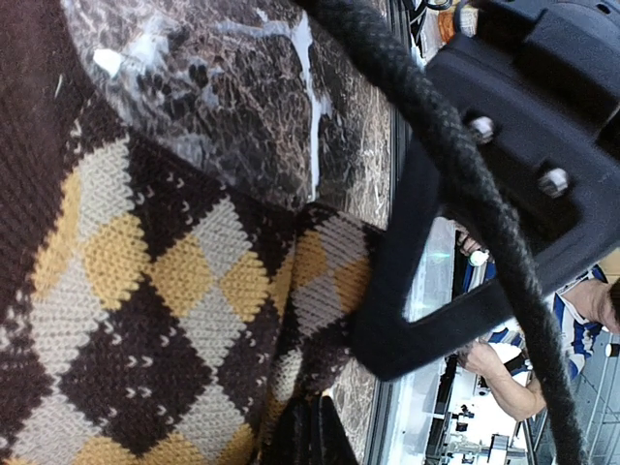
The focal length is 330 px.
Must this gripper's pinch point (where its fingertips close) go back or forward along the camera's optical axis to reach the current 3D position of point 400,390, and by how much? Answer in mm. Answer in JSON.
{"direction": "forward", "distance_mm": 149}

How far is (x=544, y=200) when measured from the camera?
0.063 meters

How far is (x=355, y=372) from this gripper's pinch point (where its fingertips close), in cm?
7.2

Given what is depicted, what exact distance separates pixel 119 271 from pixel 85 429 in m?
0.027

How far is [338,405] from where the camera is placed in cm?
14.2

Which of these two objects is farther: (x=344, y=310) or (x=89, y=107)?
(x=344, y=310)

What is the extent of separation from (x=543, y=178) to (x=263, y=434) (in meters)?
0.089

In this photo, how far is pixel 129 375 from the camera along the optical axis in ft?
0.151

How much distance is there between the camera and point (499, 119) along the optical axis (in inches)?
2.50

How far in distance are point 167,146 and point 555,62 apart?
8.9cm

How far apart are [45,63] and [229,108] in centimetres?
4.6

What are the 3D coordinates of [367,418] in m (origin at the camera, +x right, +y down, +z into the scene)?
(0.042, 0.117, 0.186)

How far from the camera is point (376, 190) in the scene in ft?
0.571

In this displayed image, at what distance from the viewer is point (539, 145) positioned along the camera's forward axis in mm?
58

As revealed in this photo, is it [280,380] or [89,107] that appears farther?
[280,380]

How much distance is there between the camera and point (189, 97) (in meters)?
0.064

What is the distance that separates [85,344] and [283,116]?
0.080 metres

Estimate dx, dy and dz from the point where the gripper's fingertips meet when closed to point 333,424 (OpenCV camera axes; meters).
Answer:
(0.005, -0.007, -0.020)

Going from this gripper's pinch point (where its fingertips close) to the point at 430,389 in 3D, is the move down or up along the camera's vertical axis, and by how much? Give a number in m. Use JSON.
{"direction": "down", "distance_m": 0.196}

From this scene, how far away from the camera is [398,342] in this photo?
0.242 feet

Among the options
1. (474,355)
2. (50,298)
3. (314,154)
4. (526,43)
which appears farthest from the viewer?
(474,355)

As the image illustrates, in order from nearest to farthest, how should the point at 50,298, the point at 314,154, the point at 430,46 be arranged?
the point at 50,298 < the point at 314,154 < the point at 430,46

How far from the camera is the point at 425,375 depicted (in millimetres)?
390

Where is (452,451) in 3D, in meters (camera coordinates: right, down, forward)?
(1.399, 2.018, 2.405)

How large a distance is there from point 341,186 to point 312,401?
0.084 metres

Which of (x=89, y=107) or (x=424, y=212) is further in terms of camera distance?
(x=424, y=212)

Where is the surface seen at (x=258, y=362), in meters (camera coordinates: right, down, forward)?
(-0.009, 0.028, 0.068)
